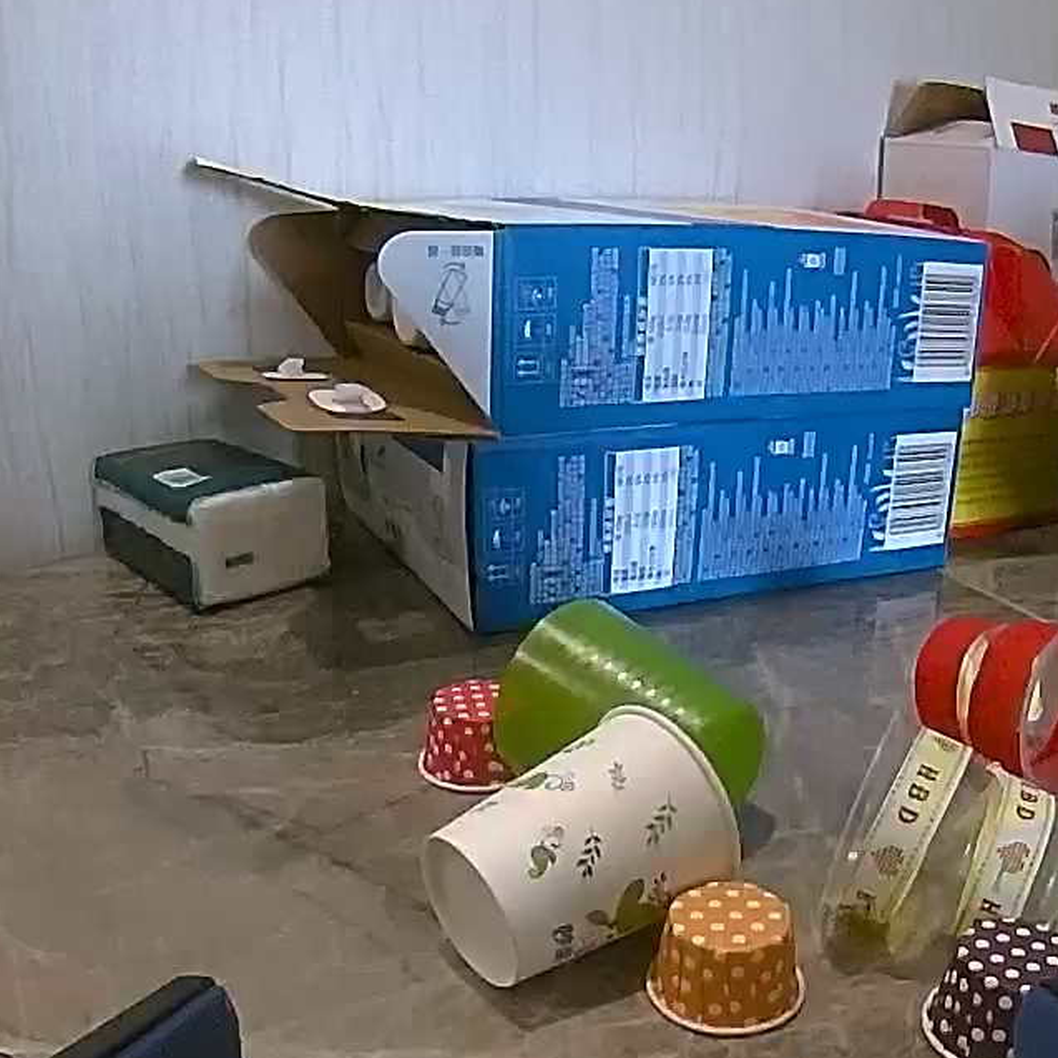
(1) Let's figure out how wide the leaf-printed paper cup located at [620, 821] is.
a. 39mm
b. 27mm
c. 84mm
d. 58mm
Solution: d
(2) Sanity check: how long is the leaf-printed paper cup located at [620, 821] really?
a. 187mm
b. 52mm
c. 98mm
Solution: c
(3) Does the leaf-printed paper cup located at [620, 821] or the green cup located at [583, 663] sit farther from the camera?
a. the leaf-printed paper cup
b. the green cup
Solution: b
